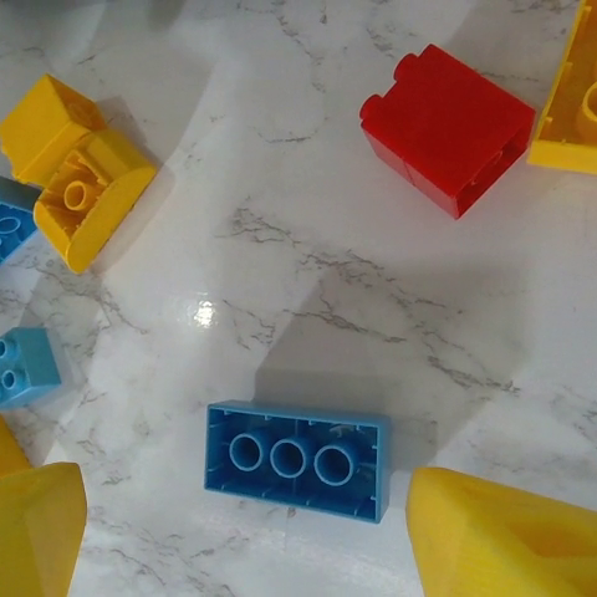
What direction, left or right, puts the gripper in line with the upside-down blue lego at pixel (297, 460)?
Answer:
To bring the tool in line with the upside-down blue lego at pixel (297, 460), nudge it right.
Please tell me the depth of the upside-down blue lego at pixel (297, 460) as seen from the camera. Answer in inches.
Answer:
The distance between the lens and the upside-down blue lego at pixel (297, 460) is 6.8 inches.
